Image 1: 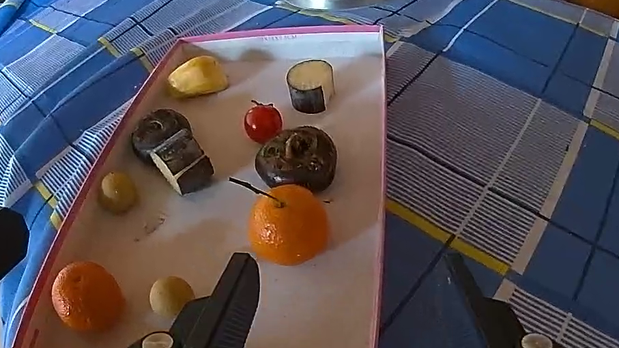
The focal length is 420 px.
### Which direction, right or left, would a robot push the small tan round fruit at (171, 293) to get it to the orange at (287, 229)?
right

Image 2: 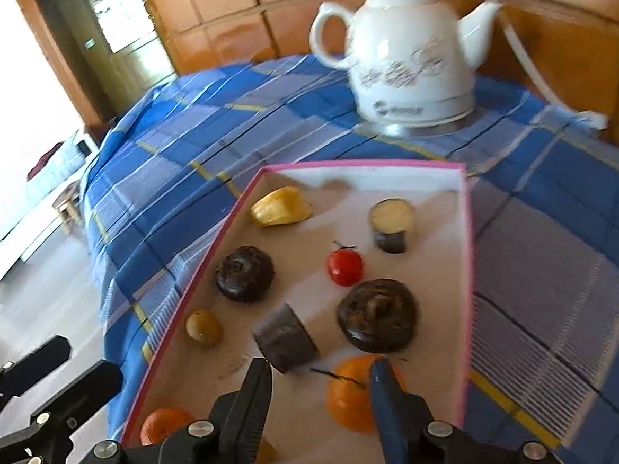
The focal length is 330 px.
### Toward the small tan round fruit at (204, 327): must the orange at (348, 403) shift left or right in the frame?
left

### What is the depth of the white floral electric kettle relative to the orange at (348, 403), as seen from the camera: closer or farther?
farther

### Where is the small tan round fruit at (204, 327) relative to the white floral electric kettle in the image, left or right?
left

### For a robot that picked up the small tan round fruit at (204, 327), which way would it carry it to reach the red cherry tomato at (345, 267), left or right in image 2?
right

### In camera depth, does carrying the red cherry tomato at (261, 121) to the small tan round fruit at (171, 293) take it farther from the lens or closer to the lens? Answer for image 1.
closer

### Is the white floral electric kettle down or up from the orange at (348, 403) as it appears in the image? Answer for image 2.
up

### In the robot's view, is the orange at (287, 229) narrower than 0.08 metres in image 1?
yes

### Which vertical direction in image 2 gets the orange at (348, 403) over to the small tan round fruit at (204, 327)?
up

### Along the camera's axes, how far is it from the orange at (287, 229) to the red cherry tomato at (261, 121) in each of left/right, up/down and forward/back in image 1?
left 0.028 metres / up 0.057 metres / forward 0.075 metres

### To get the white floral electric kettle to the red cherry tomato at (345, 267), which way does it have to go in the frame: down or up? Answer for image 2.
down

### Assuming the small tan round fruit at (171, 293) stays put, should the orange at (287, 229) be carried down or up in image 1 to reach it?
down

